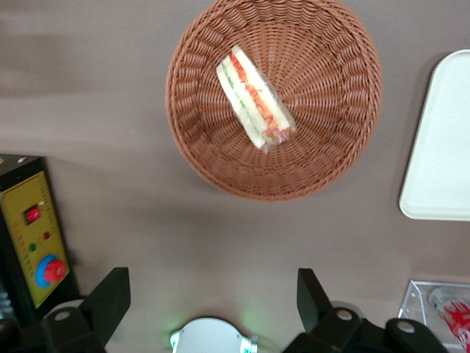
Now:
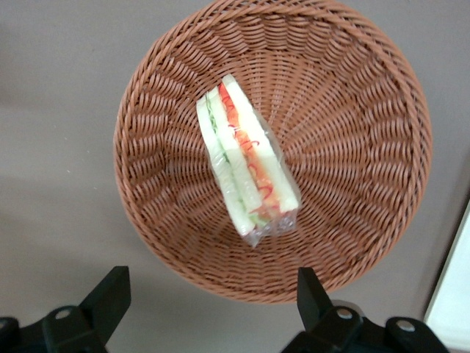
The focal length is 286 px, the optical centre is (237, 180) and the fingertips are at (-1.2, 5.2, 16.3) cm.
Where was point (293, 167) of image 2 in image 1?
[289, 104]
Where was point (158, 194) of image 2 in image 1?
[199, 137]
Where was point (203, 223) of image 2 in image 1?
[231, 154]
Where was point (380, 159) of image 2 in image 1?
[351, 89]
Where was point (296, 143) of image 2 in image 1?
[289, 86]
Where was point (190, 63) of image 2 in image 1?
[208, 41]
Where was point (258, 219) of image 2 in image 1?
[266, 137]
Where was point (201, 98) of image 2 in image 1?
[219, 64]
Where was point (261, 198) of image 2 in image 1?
[266, 124]
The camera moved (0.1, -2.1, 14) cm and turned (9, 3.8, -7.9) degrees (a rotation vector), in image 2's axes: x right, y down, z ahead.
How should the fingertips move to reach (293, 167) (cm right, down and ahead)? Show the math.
Same point in image 1: (289, 104)
Lens distortion: small, but there's too little parallax to triangulate reliably
Depth by eye ≈ 30.5 cm
Right of the camera = (x - centre x) * depth / focal length = (293 - 237) * 30.5 / 286 = 6.0 cm
Down from the camera = (y - centre y) * depth / focal length = (167 - 180) * 30.5 / 286 = -1.4 cm
From the fingertips = (right, down, depth) - fingertips = (6.0, -1.4, 30.5) - (-1.2, 5.2, 16.3) = (7.2, -6.6, 14.2) cm
Between the fingers? no
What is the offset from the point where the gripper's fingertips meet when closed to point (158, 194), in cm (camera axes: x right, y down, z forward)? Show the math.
Same point in image 1: (199, 137)
Lens distortion: small
Corrected for the turn = (199, 137) rotated by (-9, -3.8, 7.9) degrees = (183, 176)
Disparity in x = 183 - 158 = 25 px
Pixels from centre = 183 - 237 = -54 px
Depth = (focal length * move right - pixels from centre * move ahead) / disparity = (286 * 0.1 - (-54) * 14) / 25 = (28.6 - (-756)) / 25 = 784.6 / 25 = 31.4 cm
Right of the camera = (x - centre x) * depth / focal length = (158 - 237) * 31.4 / 286 = -8.7 cm
Down from the camera = (y - centre y) * depth / focal length = (194 - 180) * 31.4 / 286 = 1.5 cm
From the fingertips = (right, down, depth) - fingertips = (-8.7, 1.5, 31.4) - (-1.2, 5.2, 16.3) = (-7.5, -3.7, 15.1) cm
Between the fingers? no
